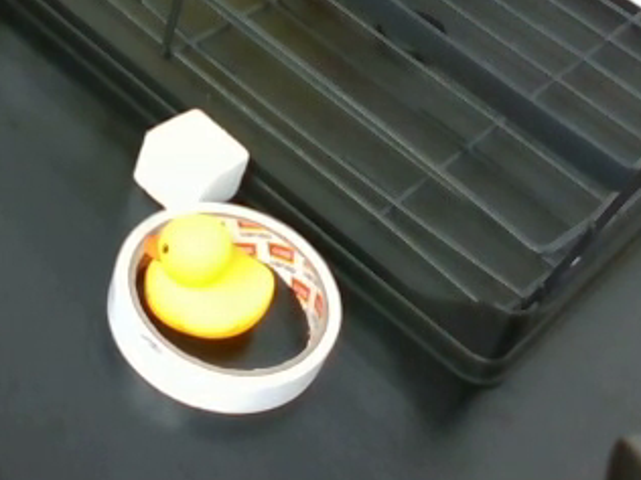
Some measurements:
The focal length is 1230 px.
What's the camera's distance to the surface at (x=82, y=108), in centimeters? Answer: 54.4
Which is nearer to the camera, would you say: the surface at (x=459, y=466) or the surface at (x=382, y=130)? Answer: surface at (x=459, y=466)
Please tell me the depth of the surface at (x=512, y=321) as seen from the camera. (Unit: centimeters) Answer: 48.8
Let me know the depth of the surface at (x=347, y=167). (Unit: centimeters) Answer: 54.4
